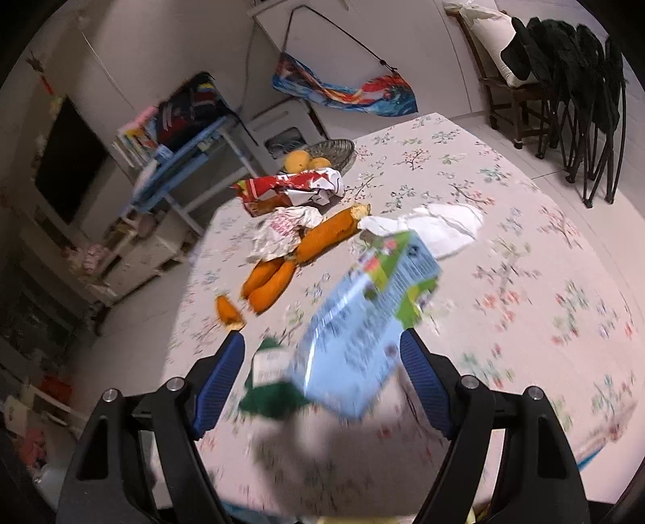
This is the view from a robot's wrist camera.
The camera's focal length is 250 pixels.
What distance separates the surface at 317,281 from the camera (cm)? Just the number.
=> 24.6
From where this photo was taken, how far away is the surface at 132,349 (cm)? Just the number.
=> 125.6
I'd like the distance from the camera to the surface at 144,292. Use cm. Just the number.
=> 164.8
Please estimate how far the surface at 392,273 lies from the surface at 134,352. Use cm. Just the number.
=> 175.9
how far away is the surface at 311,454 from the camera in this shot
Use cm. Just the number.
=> 14.1
